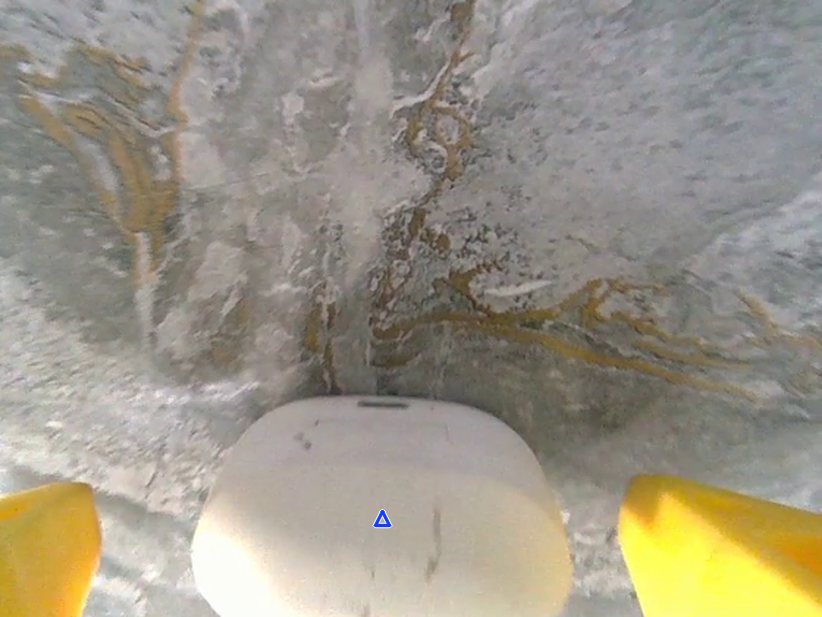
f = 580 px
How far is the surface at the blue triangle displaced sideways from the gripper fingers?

Right 0.3 cm

